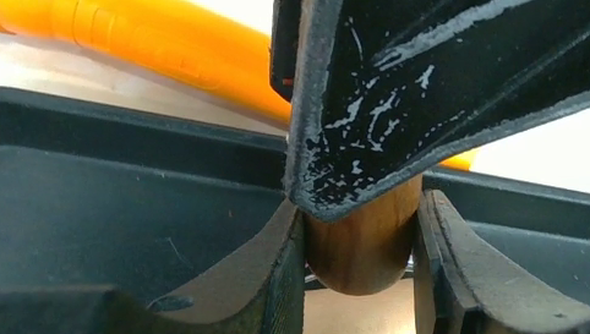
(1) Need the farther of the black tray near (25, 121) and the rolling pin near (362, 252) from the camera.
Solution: the black tray
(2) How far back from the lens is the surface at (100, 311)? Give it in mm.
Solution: 40 mm
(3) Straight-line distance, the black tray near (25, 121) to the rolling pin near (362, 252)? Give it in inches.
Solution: 6.0 in
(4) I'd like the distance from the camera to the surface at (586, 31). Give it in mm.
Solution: 79 mm
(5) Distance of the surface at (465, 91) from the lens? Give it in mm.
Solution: 85 mm
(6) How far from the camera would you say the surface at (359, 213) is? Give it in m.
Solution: 0.122 m
